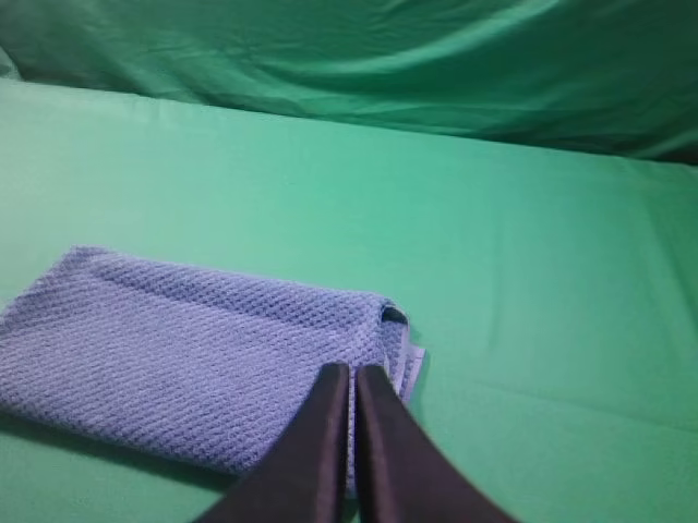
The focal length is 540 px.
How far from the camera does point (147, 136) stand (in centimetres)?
78.9

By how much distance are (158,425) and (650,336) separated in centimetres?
46.4

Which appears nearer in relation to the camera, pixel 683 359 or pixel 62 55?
pixel 683 359

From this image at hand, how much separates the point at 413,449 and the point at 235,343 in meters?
0.47

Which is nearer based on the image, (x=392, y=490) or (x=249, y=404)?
(x=392, y=490)

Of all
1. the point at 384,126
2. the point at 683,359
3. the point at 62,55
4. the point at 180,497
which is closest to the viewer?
the point at 180,497

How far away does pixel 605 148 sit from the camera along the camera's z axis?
2.374ft

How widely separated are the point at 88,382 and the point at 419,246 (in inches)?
14.34

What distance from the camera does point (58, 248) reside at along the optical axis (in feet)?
2.15

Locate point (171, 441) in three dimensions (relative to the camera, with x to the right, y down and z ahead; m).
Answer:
(-0.151, 0.166, 0.463)

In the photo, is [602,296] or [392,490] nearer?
[392,490]

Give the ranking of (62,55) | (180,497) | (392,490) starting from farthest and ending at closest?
(62,55), (180,497), (392,490)

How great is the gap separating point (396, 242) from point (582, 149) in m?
0.31

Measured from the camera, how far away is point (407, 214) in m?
0.65

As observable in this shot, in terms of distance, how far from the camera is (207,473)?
1.536 feet

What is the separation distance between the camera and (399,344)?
1.721ft

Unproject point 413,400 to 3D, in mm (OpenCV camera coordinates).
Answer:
(60, 142, 498)

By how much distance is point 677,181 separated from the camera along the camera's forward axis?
0.65 m

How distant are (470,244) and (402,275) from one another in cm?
8.9

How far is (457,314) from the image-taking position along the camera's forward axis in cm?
55.4

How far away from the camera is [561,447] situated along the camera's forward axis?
462 millimetres

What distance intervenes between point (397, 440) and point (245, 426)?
40.8 cm

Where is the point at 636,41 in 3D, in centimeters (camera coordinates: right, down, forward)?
(32.3, -23.2, 61.0)
